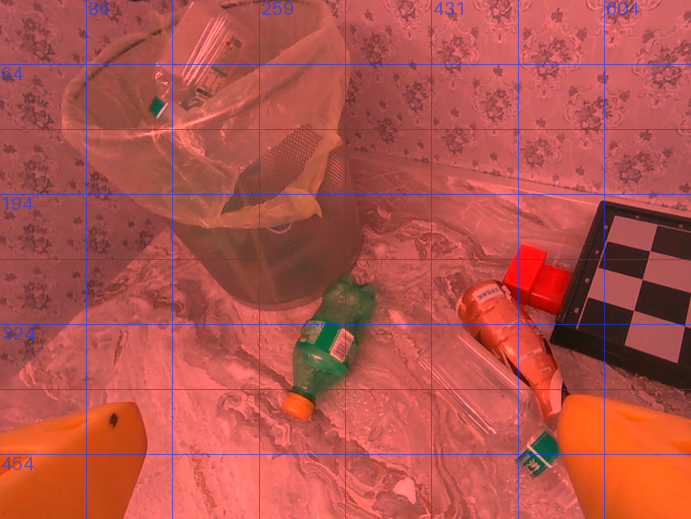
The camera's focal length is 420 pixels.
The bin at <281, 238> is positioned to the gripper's left.
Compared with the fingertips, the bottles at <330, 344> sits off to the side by 0.017 metres to the left.
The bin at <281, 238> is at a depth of 0.433 metres.
